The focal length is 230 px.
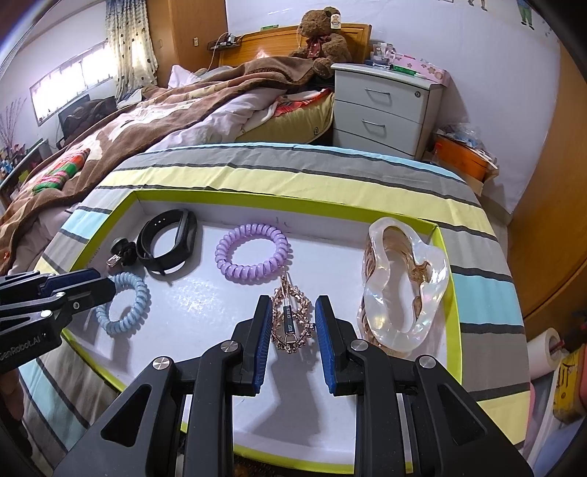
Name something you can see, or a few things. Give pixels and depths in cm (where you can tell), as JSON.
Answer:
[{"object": "rose-gold chain", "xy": [292, 323]}, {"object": "shallow tray", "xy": [453, 294], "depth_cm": 10.2}]

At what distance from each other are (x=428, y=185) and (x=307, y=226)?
169mm

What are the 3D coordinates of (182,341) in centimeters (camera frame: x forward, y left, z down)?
(12.3, 7.0, 6.0)

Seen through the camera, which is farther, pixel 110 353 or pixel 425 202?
pixel 425 202

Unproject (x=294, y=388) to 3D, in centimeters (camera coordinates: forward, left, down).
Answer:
(10.6, -0.1, 7.7)

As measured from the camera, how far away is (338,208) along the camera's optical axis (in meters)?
0.154

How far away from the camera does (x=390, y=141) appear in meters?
0.764

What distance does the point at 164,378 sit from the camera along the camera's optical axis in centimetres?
5.5

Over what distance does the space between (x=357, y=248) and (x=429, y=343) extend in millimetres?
88

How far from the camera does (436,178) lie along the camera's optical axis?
23.6 cm

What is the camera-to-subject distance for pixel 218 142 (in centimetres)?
56.7

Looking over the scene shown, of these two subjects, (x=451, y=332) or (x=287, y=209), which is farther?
(x=287, y=209)

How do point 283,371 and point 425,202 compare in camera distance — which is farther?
point 425,202

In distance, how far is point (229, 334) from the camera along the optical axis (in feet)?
0.417

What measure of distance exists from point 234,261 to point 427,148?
106.5cm

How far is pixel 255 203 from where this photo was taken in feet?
0.549

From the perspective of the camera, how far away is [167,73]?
59.07 inches
